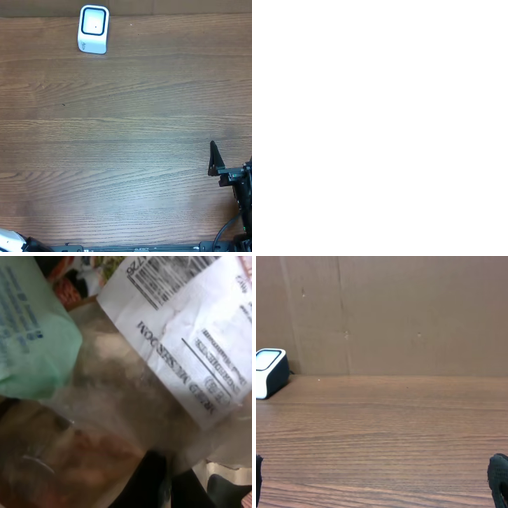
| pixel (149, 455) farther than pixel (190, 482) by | 2 cm |
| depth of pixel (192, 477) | 7 cm |
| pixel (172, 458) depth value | 8 cm |
